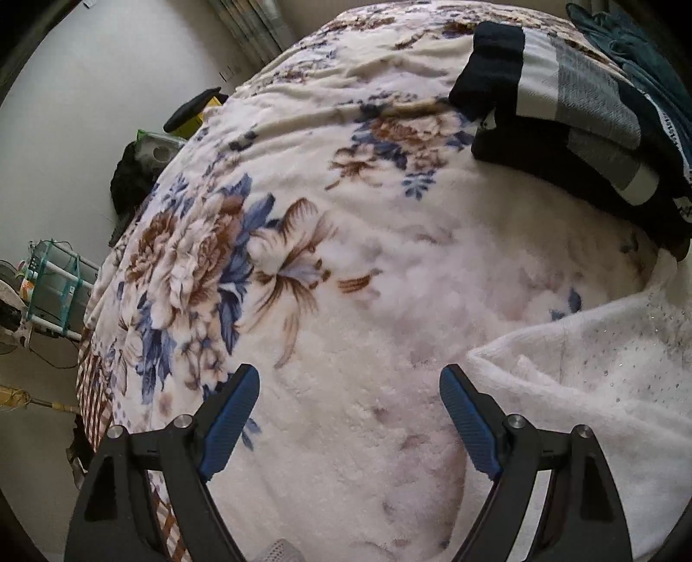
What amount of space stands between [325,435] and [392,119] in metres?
0.31

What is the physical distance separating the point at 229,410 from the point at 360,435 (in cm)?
9.9

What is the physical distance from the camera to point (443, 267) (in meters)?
0.18

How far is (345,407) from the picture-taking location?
0.16m

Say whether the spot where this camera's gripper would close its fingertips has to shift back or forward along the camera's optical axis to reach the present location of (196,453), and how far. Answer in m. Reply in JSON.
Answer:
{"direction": "back", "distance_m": 0.072}

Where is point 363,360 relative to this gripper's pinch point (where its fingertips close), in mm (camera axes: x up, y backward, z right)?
(-9, -40, 11)

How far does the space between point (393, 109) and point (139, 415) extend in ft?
1.51

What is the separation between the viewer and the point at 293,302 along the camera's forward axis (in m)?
0.20

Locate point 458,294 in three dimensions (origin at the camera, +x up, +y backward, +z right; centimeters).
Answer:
(0.0, -16.7, 7.4)

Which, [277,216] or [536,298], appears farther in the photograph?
[277,216]

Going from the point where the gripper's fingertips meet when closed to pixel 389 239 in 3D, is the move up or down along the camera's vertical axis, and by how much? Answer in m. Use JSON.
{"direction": "up", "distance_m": 0.076}

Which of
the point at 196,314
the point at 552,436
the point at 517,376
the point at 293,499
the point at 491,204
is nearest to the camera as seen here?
the point at 552,436

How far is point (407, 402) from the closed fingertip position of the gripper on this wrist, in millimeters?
54

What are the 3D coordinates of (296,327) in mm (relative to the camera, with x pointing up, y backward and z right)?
(-25, -193, -38)

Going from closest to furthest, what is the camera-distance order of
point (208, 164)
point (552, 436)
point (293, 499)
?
1. point (552, 436)
2. point (293, 499)
3. point (208, 164)

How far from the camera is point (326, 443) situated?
157 millimetres

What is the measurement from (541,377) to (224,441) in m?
0.16

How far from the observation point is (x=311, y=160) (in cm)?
25.4

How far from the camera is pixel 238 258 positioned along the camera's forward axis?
0.780ft

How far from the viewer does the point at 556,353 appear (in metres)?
0.13

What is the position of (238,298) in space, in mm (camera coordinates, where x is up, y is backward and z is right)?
(-4, -221, -96)

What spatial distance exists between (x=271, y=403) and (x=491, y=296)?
6.79 inches

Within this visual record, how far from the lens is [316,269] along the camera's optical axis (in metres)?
0.20

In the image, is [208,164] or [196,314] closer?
[196,314]

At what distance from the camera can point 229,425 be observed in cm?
8.0

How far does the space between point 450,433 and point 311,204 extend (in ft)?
0.70

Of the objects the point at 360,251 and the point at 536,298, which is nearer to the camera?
the point at 536,298
